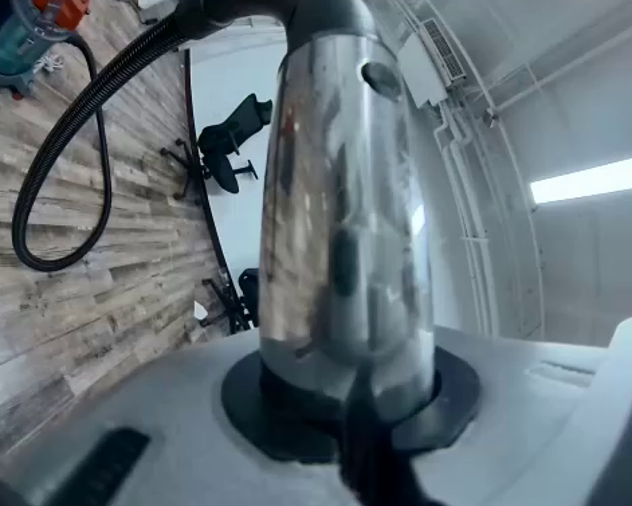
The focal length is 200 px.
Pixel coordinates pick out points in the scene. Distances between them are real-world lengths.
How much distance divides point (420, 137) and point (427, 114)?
339 millimetres

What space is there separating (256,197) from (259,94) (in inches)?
48.10

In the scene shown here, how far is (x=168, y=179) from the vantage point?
4.546 ft

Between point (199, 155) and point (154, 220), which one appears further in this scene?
point (199, 155)

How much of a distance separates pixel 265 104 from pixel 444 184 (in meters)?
2.253

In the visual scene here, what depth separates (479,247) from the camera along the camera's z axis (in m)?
1.778

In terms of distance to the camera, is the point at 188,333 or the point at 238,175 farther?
the point at 238,175

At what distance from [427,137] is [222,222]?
2.615 metres

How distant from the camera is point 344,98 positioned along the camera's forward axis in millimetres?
61

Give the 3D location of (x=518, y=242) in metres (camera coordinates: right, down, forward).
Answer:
(2.312, -0.010, 1.707)

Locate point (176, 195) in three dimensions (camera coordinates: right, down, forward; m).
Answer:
(-1.164, -0.428, 1.488)

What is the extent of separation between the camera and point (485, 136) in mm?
1513

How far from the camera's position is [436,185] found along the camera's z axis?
6.978 ft

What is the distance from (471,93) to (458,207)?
1.284 meters

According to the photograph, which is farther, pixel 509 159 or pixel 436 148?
pixel 436 148

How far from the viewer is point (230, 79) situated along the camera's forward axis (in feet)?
5.893

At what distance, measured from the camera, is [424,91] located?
1665 mm

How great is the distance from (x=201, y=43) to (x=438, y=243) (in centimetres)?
379.7

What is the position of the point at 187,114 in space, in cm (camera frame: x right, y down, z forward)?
(-146.0, -141.9, 172.4)

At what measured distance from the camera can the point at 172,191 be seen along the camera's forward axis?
143.3cm

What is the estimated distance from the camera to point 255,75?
1.816 m
